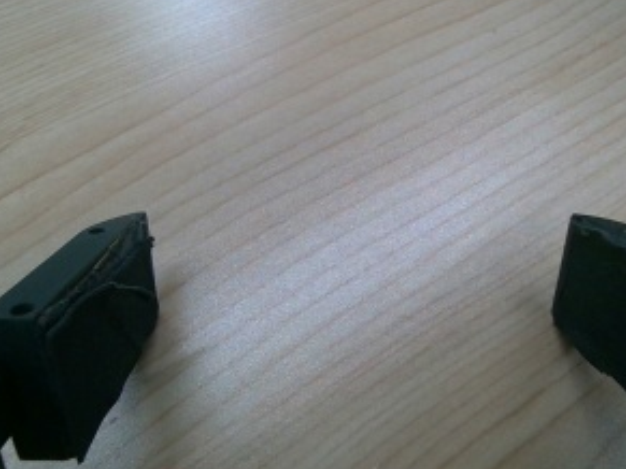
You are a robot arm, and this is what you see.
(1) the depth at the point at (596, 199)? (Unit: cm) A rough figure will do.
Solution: About 11cm.
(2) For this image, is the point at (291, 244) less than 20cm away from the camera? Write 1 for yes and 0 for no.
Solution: 1
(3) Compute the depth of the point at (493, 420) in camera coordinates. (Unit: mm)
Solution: About 91mm.
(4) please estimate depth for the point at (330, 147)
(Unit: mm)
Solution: About 118mm.
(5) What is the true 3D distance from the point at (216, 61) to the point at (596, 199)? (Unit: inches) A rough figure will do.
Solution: About 4in.
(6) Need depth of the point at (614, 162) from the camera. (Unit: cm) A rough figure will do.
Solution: About 12cm.
